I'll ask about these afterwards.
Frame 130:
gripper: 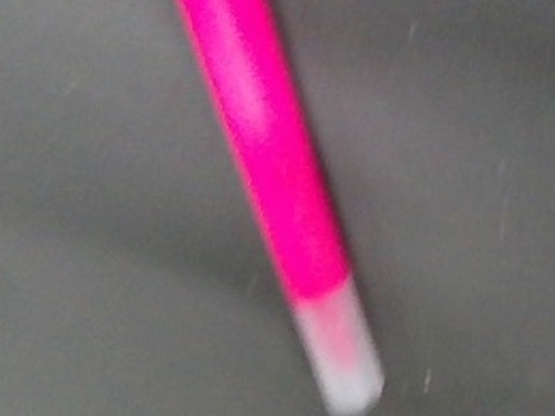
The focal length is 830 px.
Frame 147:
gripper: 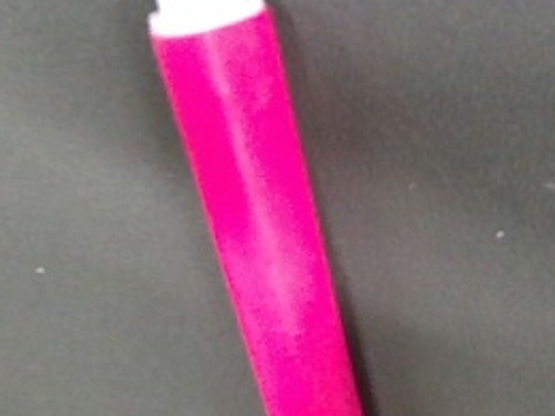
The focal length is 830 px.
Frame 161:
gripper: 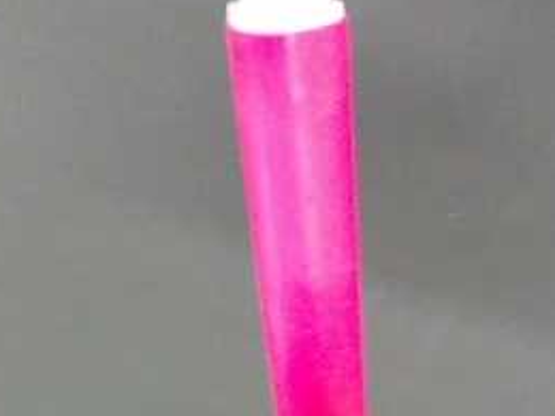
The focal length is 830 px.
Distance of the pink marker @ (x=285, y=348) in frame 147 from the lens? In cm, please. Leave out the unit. 11.9
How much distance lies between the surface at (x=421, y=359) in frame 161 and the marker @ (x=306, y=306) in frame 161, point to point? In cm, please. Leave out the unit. 37.3
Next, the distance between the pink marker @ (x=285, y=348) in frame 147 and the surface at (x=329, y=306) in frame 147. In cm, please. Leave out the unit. 0.9
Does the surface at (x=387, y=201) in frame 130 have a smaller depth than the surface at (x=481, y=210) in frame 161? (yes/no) yes
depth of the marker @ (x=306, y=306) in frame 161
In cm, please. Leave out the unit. 11.6
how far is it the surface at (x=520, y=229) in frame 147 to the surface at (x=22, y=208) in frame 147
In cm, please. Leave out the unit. 7.7
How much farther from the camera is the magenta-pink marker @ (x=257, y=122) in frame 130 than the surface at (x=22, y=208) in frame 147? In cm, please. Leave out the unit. 3.4
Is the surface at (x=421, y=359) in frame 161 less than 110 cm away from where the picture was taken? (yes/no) yes
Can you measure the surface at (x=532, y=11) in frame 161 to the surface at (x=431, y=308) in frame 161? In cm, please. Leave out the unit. 17.4
